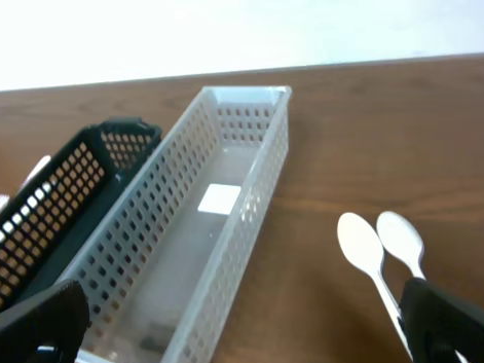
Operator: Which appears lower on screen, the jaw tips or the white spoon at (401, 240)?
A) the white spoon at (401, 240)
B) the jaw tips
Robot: B)
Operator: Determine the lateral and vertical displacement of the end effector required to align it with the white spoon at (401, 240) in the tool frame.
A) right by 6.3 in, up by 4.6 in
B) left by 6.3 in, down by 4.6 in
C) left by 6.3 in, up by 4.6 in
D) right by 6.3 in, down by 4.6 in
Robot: D)
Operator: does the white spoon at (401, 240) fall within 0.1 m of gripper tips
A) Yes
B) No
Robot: B)
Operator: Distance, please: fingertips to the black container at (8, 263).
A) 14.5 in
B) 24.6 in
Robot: A)
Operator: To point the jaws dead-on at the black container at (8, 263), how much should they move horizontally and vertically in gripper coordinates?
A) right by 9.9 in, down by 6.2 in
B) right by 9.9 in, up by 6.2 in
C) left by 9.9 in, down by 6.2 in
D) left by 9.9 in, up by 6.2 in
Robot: C)
